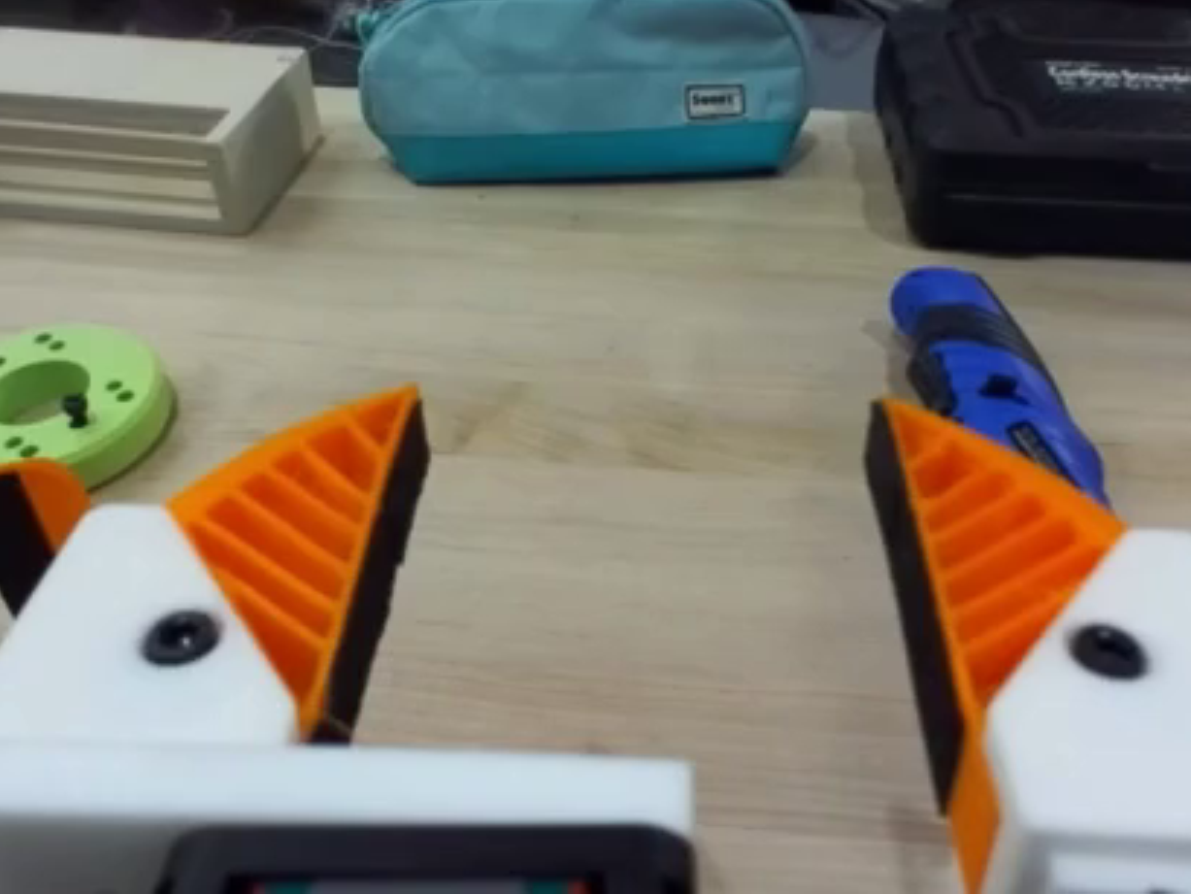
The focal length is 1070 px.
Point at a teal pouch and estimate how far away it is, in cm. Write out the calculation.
Position in the image: (575, 74)
Opposite edges: (359, 78), (804, 66)
Size in the image = sqrt((804 - 359)^2 + (78 - 66)^2) = 445 px
Actual size: about 23.5 cm
Depth = focal length * actual size / size in the image = 1070 * 23.5 / 445 = 56.5 cm
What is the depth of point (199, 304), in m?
0.48
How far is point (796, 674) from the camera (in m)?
0.34
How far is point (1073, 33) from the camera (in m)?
0.58
